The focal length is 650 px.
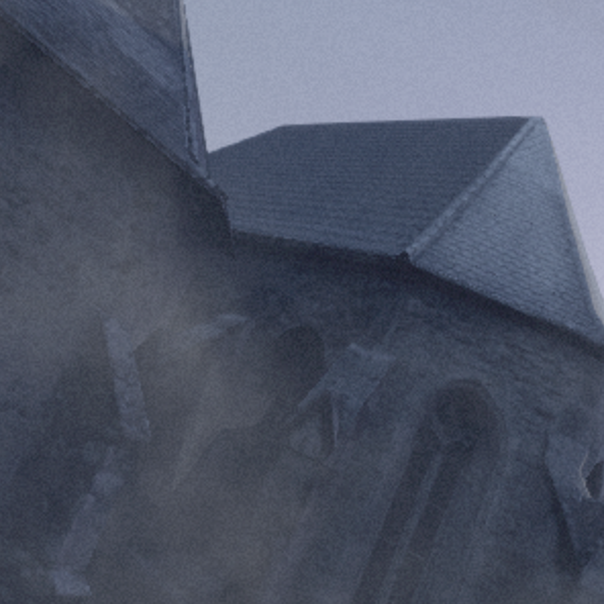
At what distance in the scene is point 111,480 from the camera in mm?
7709

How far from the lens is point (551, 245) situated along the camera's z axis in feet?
33.3

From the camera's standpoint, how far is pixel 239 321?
1009cm

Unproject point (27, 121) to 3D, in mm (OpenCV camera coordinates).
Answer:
(-3135, -2064, 7129)

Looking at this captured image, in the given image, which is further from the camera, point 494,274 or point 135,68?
point 494,274

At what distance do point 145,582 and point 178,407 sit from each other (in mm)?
2368

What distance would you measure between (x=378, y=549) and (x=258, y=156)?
376 inches

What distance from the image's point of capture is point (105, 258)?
8.15m

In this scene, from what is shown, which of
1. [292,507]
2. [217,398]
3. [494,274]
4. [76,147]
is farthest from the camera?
[217,398]

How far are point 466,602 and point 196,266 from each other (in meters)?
6.65

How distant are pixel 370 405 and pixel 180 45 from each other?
6.62 m

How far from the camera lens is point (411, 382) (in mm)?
8606

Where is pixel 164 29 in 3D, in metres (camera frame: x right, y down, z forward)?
(-2.25, -4.42, 10.30)

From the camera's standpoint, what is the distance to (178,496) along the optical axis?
9.55 m

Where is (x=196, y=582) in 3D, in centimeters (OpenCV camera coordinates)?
(-144, 377, 880)

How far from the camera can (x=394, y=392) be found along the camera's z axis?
8.57 metres

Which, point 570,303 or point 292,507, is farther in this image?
point 570,303

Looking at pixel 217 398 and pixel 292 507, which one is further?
pixel 217 398

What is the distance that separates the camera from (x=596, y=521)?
761 centimetres

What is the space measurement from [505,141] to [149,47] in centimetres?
647

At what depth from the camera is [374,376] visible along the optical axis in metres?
8.24

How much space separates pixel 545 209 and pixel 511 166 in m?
1.05

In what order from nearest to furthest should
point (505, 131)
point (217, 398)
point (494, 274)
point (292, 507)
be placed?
point (292, 507), point (494, 274), point (217, 398), point (505, 131)
